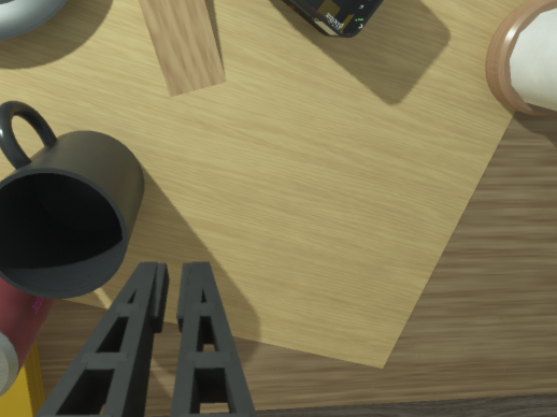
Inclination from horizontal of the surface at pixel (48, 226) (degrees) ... 90
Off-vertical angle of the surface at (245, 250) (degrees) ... 90
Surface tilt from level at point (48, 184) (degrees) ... 0
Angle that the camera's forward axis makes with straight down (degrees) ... 24
